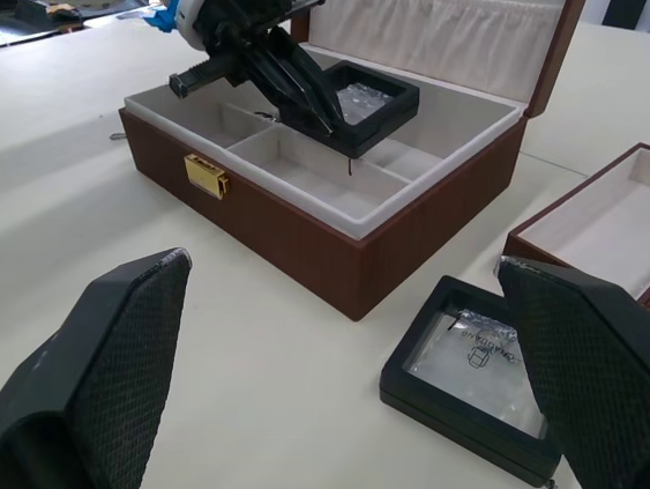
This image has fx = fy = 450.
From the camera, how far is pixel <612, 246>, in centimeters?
roughly 25.7 centimeters
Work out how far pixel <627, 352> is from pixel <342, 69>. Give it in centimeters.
roughly 30.0 centimeters
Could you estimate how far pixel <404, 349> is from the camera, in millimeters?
roughly 197 millimeters
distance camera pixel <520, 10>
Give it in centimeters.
roughly 28.4 centimeters
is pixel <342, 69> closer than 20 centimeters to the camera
no
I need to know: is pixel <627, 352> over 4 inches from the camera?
no
